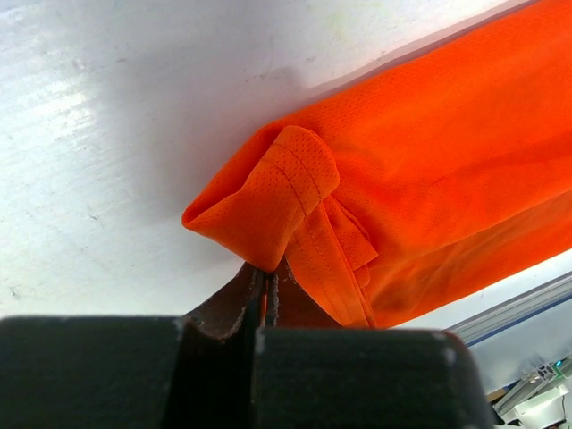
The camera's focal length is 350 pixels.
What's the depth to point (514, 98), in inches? 5.9 in
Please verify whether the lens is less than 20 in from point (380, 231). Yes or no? yes
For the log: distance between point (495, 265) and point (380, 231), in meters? 0.144 m
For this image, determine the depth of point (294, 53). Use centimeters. 10.8 cm
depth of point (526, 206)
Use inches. 7.0 in
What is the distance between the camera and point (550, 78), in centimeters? 14.7 cm
